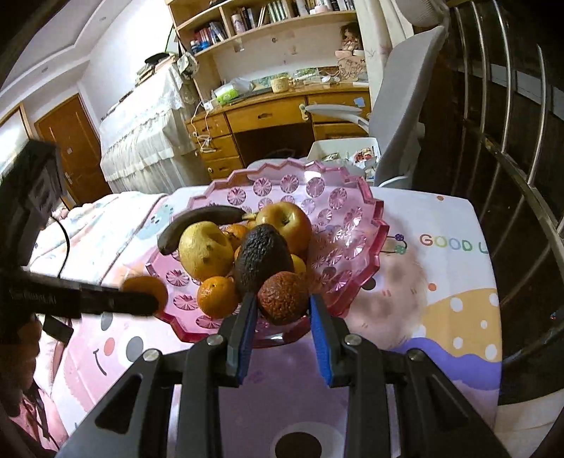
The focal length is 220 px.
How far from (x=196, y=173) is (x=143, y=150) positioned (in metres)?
0.514

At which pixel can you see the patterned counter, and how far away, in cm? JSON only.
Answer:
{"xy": [441, 282], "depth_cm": 19.1}

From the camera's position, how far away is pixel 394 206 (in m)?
0.288

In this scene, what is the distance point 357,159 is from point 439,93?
1.277 ft

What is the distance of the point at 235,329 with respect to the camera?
8.7cm

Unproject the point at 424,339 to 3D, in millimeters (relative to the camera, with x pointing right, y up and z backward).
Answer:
(136, -92, -159)

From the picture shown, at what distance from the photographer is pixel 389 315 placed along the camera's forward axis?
0.614 ft

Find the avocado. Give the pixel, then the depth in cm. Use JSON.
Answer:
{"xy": [263, 259], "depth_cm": 16.7}

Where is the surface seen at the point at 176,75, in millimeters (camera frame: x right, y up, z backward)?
(-741, 1172, -1027)

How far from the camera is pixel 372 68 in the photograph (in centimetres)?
56.3

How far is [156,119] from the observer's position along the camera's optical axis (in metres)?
1.194

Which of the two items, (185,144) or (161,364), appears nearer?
(161,364)

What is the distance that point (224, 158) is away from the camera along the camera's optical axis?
4.288ft

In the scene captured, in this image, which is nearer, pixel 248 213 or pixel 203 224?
pixel 203 224

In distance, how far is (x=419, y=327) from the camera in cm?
16.8

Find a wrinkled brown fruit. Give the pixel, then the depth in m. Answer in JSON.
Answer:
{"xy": [283, 297], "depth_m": 0.113}

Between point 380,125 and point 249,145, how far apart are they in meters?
0.992

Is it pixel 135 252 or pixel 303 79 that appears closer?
pixel 135 252

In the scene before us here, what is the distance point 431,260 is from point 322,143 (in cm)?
68.4

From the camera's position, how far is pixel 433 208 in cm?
26.6
